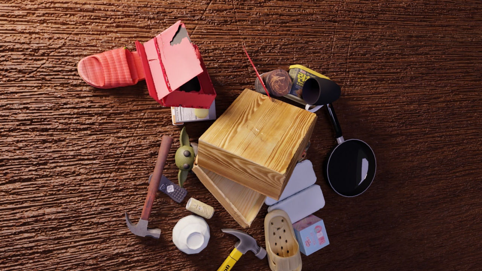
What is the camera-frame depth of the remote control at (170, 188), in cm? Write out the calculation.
Edges: (149, 176), (183, 198)
Real span across the line of sight ≈ 12.2 cm
Apparent span = sqrt((183 - 149)^2 + (198 - 176)^2) = 40 px
Focal length ≈ 350 px
Depth = focal length * real span / apparent span = 350 * 12.2 / 40 = 106.8 cm
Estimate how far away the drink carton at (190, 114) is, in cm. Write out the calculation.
Edges: (171, 116), (215, 110)
Real span across the line of sight ≈ 13.1 cm
Apparent span = sqrt((215 - 171)^2 + (116 - 110)^2) = 44 px
Depth = focal length * real span / apparent span = 350 * 13.1 / 44 = 104.2 cm
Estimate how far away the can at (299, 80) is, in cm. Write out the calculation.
Edges: (296, 64), (329, 79)
Real span across the line of sight ≈ 11.7 cm
Apparent span = sqrt((329 - 296)^2 + (79 - 64)^2) = 36 px
Depth = focal length * real span / apparent span = 350 * 11.7 / 36 = 113.7 cm
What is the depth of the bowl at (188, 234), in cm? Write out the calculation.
Edges: (190, 215), (190, 254)
Real span across the line of sight ≈ 11.8 cm
Apparent span = 254 - 215 = 39 px
Depth = focal length * real span / apparent span = 350 * 11.8 / 39 = 105.9 cm
